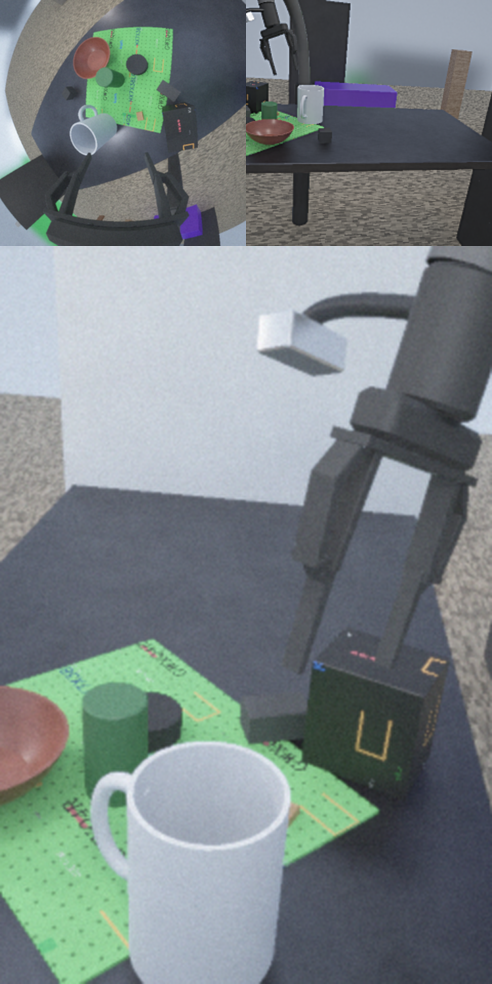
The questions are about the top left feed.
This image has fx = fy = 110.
(1) What depth would a depth sensor at the camera report for the spot at x=128, y=130? Measure in millimetres. A rough figure will do. Number only.
Solution: 332
(2) From where this photo was taken, how far away is the bowl at pixel x=91, y=57? Measure in millimetres. A rough figure will do. Number only.
Solution: 302
(3) Does the block at pixel x=140, y=116 fall at a range of less than 200 millimetres from the camera? Answer yes or no.
Solution: No.
(4) I'd like the distance from the camera to the cylinder at pixel x=110, y=78. Measure in millimetres. A rough figure will do. Number only.
Solution: 224
(5) Tell me the distance from the camera to the spot at x=204, y=218. Measure in millimetres. A rough figure will do. Number only.
Solution: 971
(6) How far off is the mug at pixel x=98, y=127 from whoever took this picture? Measure in millimetres. A rough figure will do. Number only.
Solution: 255
